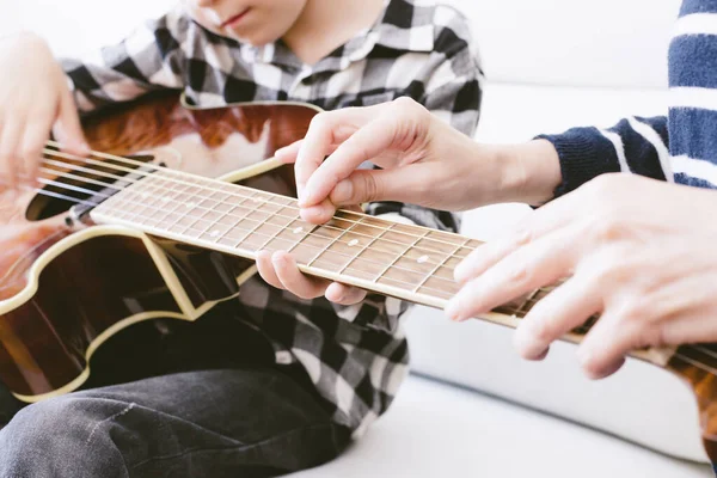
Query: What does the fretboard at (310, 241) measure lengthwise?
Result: From one end to the other, the fretboard at (310, 241) is roughly 17 in.
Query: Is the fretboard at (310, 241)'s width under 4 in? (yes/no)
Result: yes
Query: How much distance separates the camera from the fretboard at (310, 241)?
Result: The camera sees the fretboard at (310, 241) at a depth of 31 in.
